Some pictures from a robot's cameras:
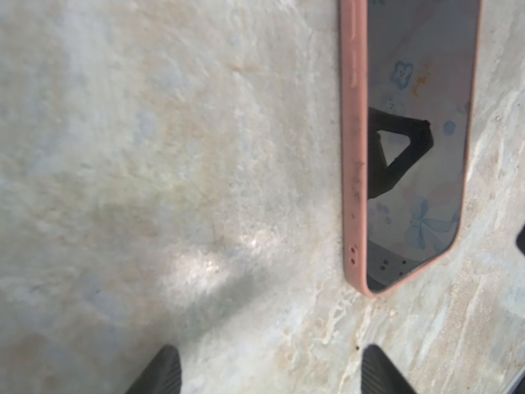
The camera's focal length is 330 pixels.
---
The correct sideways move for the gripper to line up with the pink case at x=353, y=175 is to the right.
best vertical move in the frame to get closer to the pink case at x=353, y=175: up
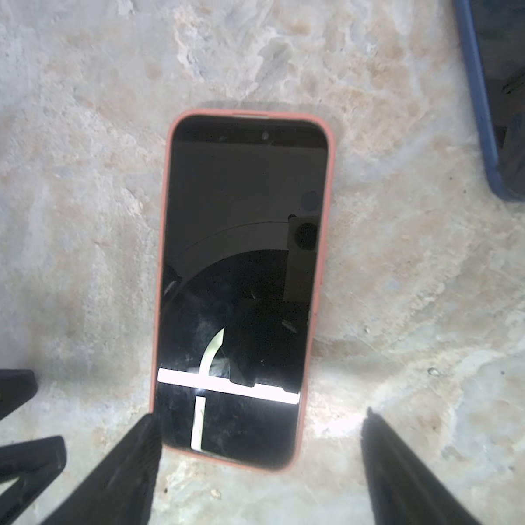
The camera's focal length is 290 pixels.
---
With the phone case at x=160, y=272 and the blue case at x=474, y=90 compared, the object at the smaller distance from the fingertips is the phone case.
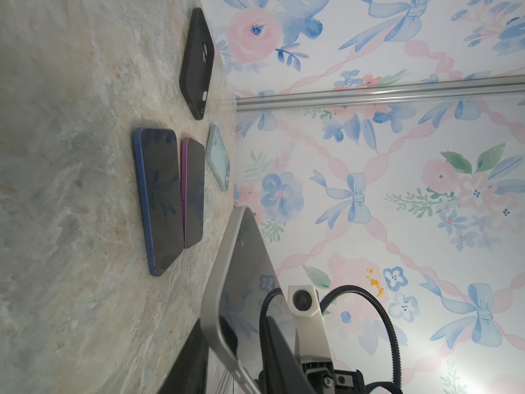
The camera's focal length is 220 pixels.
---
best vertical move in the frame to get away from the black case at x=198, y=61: down
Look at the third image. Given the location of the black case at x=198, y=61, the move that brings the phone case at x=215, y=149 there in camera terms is 0.017 m to the left, 0.103 m up and 0.104 m back.
